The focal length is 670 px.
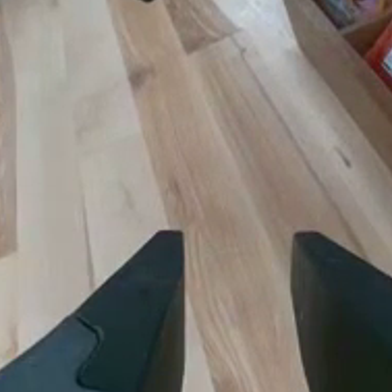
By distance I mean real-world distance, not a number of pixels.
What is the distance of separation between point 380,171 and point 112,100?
0.655 ft

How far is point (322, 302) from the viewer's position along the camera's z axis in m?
0.091

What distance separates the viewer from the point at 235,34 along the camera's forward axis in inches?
17.72

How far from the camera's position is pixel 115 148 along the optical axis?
410 millimetres

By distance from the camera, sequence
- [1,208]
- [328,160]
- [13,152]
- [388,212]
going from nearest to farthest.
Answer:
1. [388,212]
2. [328,160]
3. [1,208]
4. [13,152]

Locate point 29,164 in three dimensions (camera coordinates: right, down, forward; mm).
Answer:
(-107, -21, 432)

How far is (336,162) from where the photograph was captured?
33.3 cm

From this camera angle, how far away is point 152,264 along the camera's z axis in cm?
9.3

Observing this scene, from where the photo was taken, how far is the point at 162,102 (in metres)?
0.425

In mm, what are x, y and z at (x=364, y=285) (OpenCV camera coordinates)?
(21, 11, 86)

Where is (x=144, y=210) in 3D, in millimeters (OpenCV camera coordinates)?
(-28, 7, 361)

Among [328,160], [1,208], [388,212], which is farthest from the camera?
[1,208]

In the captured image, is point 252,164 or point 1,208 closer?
point 252,164

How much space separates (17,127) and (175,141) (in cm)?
14.0

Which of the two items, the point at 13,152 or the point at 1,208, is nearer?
the point at 1,208

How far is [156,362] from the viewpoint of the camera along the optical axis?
0.071m

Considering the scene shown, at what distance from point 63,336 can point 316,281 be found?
0.119 feet

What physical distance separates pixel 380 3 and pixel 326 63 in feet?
0.136

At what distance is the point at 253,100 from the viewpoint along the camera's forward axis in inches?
15.40

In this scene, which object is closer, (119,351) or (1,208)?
(119,351)

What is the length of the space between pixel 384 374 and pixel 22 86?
47.7 centimetres

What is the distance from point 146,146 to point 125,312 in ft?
1.070

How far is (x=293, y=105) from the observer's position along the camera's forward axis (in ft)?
1.231
